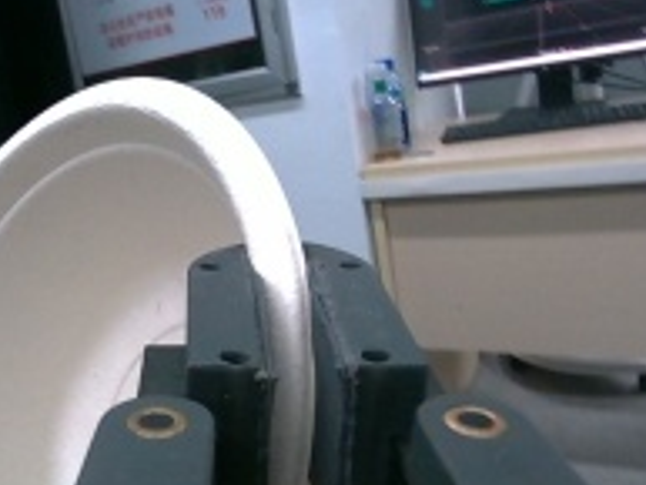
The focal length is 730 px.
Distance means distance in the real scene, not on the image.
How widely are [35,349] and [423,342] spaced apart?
149.5cm

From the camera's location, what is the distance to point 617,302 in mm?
1441

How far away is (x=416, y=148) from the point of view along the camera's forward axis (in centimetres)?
164.3

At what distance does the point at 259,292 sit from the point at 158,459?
0.116ft

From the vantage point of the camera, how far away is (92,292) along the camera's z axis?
183 mm

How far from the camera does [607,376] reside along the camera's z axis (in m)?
2.011

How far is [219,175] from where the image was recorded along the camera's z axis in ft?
0.384

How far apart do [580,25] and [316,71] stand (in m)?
0.601

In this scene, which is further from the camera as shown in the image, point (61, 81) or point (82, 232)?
point (61, 81)

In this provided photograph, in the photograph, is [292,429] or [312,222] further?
[312,222]

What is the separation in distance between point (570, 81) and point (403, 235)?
1.946 ft

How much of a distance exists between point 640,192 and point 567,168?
126 mm

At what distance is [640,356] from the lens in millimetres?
1455

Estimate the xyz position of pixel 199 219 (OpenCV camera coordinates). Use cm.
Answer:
(-2.9, -0.5, 16.5)

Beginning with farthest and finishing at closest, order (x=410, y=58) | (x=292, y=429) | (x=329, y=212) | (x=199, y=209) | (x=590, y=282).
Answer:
(x=410, y=58)
(x=329, y=212)
(x=590, y=282)
(x=199, y=209)
(x=292, y=429)

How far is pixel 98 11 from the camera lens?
1.644 m

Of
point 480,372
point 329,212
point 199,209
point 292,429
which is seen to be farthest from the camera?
point 480,372

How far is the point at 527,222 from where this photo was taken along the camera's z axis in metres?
1.461

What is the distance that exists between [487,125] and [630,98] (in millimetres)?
302

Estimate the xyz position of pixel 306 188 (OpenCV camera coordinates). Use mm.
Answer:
(-42, -116, 1604)

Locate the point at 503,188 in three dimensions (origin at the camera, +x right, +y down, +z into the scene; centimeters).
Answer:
(33.2, -10.0, 143.8)

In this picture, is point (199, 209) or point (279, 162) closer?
point (199, 209)

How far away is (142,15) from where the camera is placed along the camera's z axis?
5.264ft
